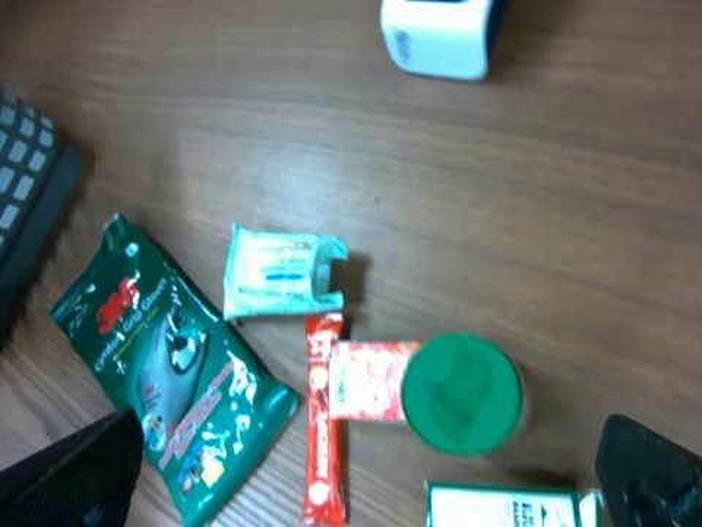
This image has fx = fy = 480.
which of the jar at (459, 394) and pixel (427, 34) does the camera see from farther away
=> Pixel (427, 34)
Find the depth of pixel (348, 264).
=> 0.402 m
Tell me if pixel (575, 293) is beyond 0.21 m from the camera. (yes/no)
=> Yes
Quick one: depth of pixel (310, 32)?
=> 0.503 m
Let me check the distance from the jar at (459, 394) to pixel (291, 294).
=> 0.162 m
What's the difference between how far pixel (432, 75) is and how far pixel (508, 491) is from the camera?
=> 0.141 m
